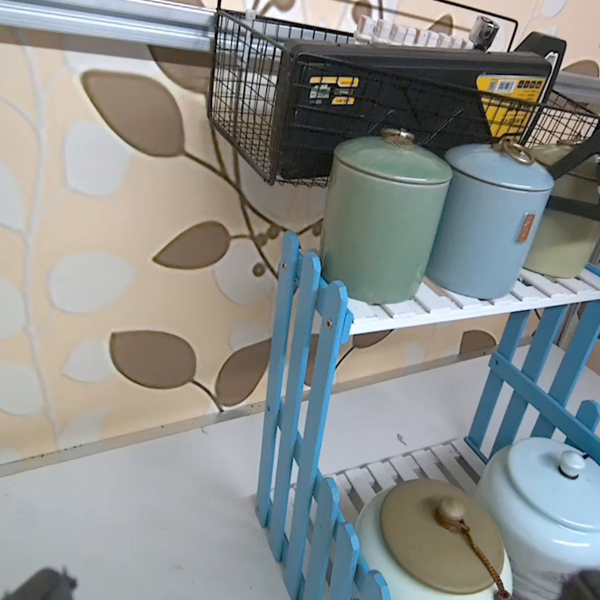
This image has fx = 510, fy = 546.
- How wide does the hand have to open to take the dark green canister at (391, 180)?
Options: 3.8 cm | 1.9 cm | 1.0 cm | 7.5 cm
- 7.5 cm
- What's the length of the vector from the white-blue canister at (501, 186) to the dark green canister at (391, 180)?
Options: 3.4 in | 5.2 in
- 3.4 in
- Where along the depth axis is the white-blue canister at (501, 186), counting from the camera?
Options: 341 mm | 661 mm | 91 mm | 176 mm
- 341 mm
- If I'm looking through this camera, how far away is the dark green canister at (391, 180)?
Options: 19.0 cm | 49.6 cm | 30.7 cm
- 30.7 cm
